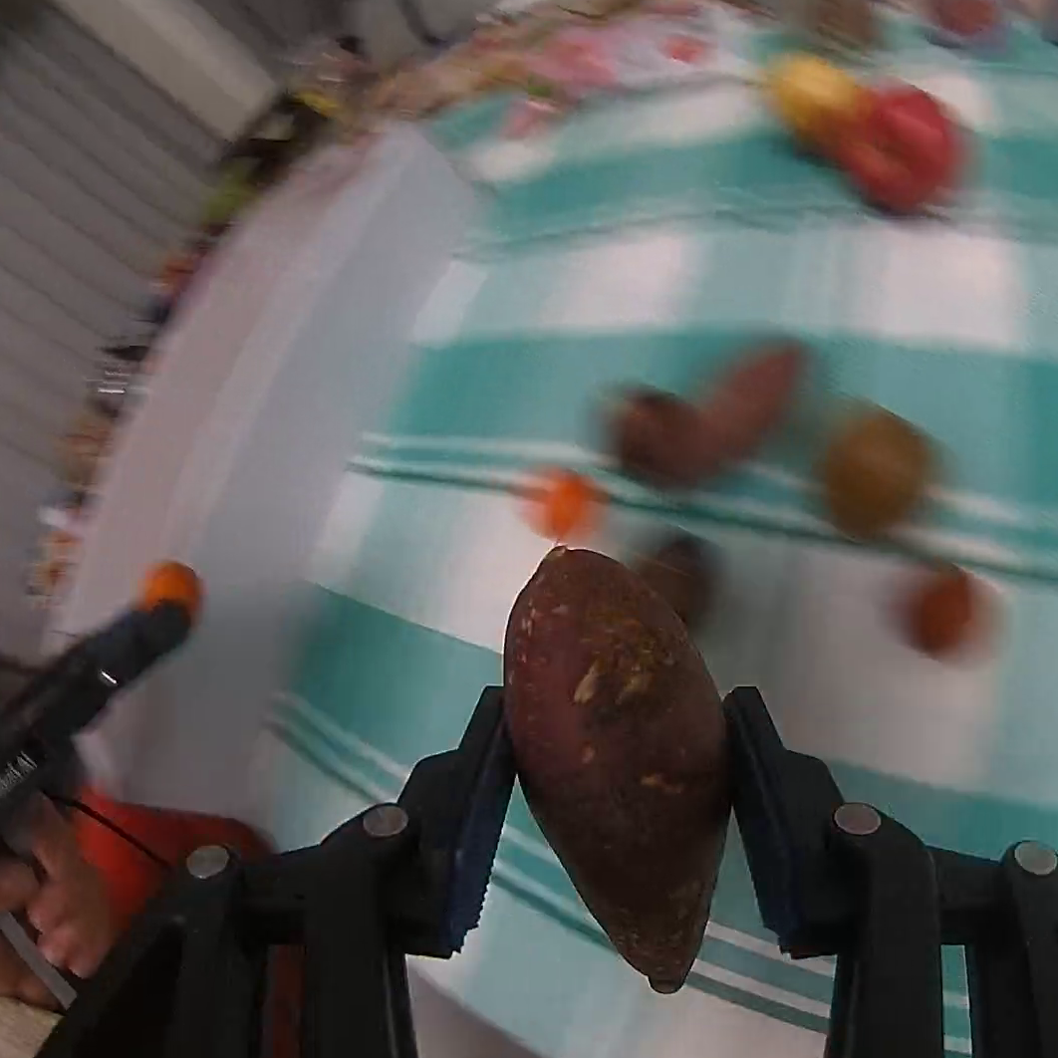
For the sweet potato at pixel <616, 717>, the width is 35 millimeters.
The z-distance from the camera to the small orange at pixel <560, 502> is 257 millimeters.
